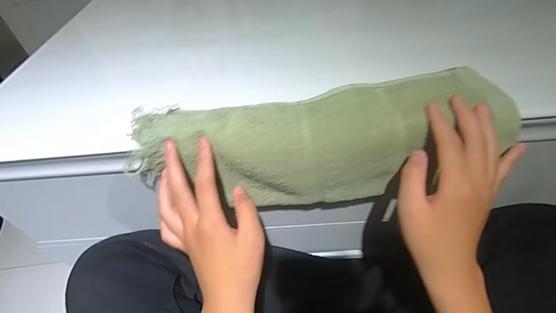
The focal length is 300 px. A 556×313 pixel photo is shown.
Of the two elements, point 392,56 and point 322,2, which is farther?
point 392,56

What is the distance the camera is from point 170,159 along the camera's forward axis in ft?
0.986

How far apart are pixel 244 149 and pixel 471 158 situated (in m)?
0.214

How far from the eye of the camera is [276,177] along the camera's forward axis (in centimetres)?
32.4

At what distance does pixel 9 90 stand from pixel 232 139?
38.1 cm

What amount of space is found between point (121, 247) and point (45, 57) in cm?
36.6

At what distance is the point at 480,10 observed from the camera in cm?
146.0

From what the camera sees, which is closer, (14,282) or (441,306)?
(441,306)

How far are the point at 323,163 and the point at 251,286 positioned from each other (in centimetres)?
14.0

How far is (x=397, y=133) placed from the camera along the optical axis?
0.996ft

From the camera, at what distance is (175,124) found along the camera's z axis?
30.6 cm

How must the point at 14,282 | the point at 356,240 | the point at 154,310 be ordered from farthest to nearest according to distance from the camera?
the point at 14,282 → the point at 356,240 → the point at 154,310

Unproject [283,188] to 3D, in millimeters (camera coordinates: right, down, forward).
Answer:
(6, 37, 345)

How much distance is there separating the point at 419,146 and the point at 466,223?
8.5cm

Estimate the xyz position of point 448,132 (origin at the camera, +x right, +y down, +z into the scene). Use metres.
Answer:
(0.158, -0.022, 0.280)

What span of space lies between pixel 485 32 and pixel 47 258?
6.648ft

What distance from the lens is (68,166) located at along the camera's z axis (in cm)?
47.3

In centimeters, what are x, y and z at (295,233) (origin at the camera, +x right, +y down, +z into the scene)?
(2.8, 12.4, 48.7)

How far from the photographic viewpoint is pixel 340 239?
1.554 feet

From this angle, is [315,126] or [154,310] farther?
[154,310]

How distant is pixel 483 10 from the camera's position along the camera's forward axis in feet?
4.810

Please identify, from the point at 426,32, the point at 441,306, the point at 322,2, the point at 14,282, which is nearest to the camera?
the point at 441,306

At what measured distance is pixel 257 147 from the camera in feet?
1.006
